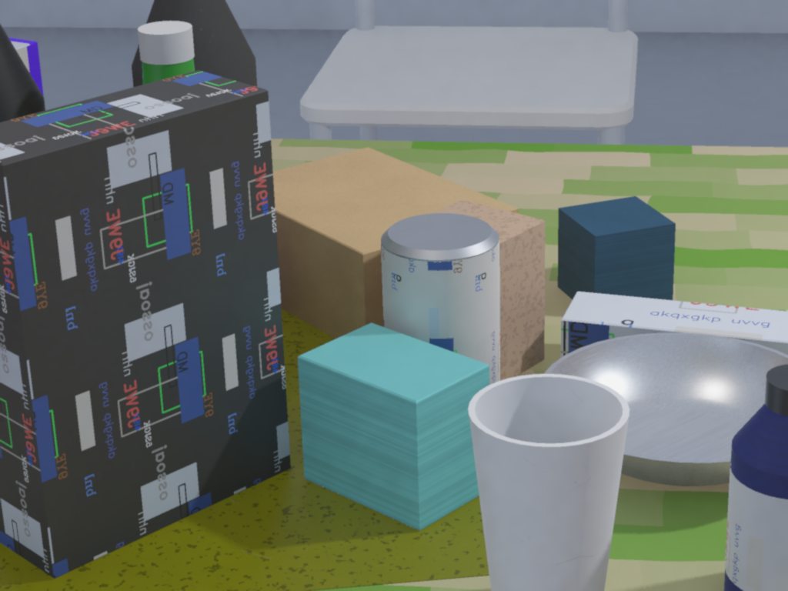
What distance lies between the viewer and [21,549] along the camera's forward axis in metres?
0.886

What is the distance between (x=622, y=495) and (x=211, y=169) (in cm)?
28.1

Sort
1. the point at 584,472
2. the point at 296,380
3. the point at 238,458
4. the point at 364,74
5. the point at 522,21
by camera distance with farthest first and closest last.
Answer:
1. the point at 522,21
2. the point at 364,74
3. the point at 296,380
4. the point at 238,458
5. the point at 584,472

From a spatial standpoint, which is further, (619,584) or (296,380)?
(296,380)

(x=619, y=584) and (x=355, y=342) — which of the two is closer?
(x=619, y=584)

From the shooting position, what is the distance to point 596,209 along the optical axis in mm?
1169

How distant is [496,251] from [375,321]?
0.529 ft

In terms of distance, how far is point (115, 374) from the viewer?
2.826 feet

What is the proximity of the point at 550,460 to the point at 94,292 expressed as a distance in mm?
240

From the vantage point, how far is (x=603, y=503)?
78.0 centimetres

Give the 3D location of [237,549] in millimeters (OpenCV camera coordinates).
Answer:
(-81, 131, 890)

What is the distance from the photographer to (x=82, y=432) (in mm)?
857

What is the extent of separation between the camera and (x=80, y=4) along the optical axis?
453.5 cm

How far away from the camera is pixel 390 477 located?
2.966 feet

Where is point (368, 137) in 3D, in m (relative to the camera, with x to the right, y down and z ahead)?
(-0.039, -0.245, 2.677)

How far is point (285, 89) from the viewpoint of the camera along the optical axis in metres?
3.968

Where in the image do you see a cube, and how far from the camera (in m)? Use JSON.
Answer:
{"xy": [616, 249], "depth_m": 1.133}

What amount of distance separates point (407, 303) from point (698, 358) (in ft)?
0.630
